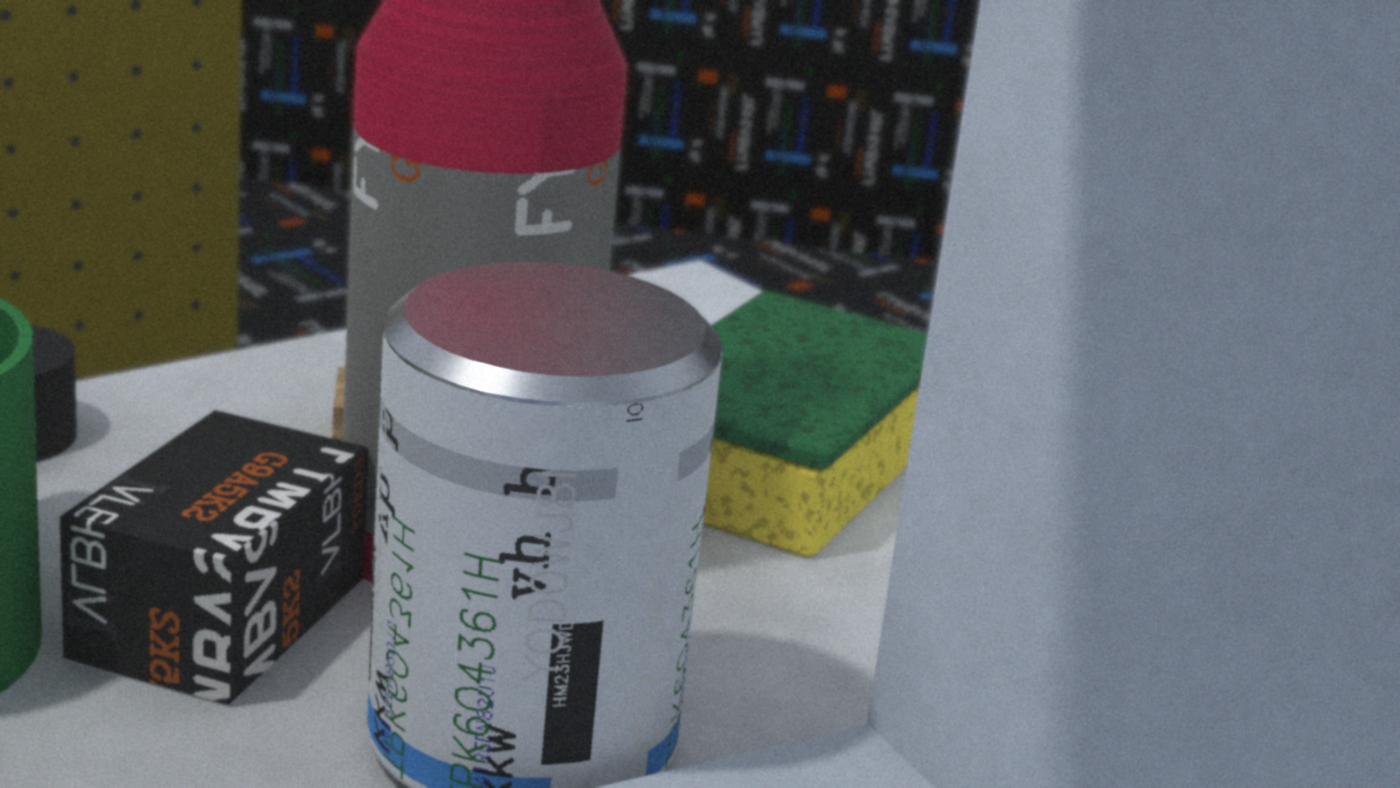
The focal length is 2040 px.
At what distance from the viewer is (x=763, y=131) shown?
9.932ft

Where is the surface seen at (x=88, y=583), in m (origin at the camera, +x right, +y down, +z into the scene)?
(-0.147, 0.045, 0.490)

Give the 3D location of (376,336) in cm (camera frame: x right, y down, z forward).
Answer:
(-8.3, -1.5, 52.4)

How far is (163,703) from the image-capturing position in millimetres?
489

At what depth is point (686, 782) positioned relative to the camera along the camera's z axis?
454mm

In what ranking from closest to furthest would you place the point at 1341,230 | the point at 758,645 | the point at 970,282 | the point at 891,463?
1. the point at 1341,230
2. the point at 970,282
3. the point at 758,645
4. the point at 891,463

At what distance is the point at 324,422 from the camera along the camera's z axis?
2.101 ft

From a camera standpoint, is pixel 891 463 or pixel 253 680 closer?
pixel 253 680

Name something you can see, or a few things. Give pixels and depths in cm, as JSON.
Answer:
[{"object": "sponge", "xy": [807, 419], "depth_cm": 59.4}, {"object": "box", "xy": [213, 554], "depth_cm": 47.5}]

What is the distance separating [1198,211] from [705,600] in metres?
0.231

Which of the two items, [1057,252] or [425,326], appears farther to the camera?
[425,326]

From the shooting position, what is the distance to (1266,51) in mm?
349

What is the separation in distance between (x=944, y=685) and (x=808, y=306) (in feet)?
0.802

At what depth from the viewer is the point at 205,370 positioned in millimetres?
667

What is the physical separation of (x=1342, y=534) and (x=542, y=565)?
0.164 m

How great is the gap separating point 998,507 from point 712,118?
2.632 metres

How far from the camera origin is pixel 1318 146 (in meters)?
0.341

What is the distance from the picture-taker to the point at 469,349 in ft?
1.389
